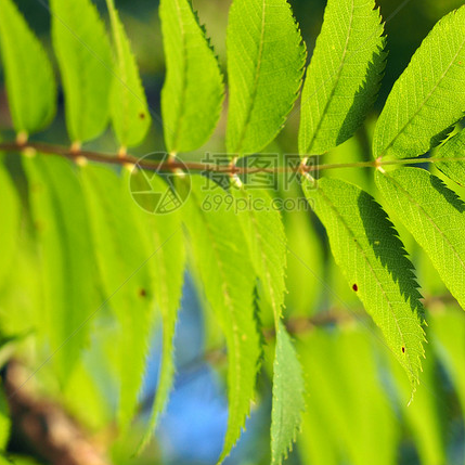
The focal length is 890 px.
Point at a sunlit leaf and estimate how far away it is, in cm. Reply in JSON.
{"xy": [227, 299], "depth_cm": 14.6}
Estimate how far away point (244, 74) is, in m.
0.143
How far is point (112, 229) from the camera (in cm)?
16.7
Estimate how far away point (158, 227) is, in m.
0.159
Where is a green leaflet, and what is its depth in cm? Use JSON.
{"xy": [274, 293], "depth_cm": 13.9}
